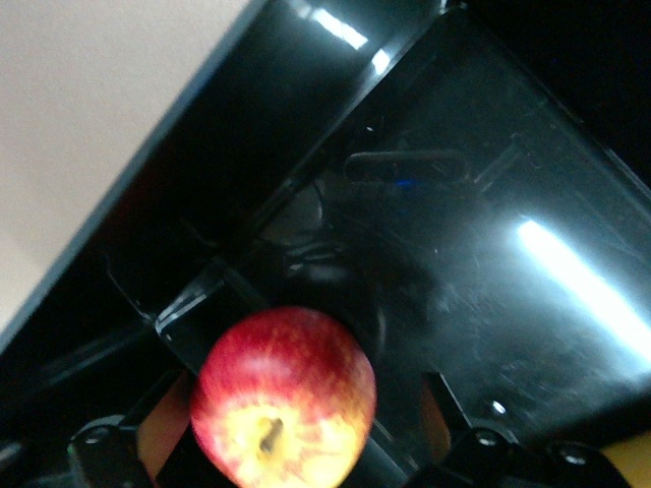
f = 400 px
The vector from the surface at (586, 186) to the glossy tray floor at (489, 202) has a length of 4 centimeters.
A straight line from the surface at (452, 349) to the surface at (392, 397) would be 4 centimeters long.
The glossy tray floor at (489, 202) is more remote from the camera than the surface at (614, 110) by 3 centimeters.
